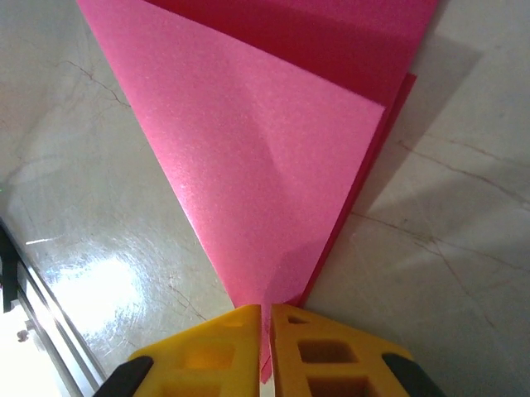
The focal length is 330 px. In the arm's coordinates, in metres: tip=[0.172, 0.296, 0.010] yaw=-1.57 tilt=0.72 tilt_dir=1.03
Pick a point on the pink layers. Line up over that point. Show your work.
Pink layers: pixel (273, 165)
Going straight down, the gripper lands at: (272, 318)
Error right in the picture ≈ 0.005 m
Error up in the picture ≈ 0.044 m
Picture right, in the arm's axes = (cos(yaw), sin(yaw)) = (cos(-1.57), sin(-1.57)) = (0.001, -1.000)
Picture up, in the arm's axes = (-sin(yaw), cos(yaw)) = (1.000, 0.001)
Move = error right × picture right + error up × picture up = 0.005 × (0.001, -1.000) + 0.044 × (1.000, 0.001) = (0.044, -0.005) m
New position = tip + move = (0.172, 0.296) + (0.044, -0.005) = (0.216, 0.291) m
Length of the move = √(0.044² + (-0.005)²) = 0.044 m
Lined up before the move (within 0.02 m)? 0.044 ≥ 0.02, so no
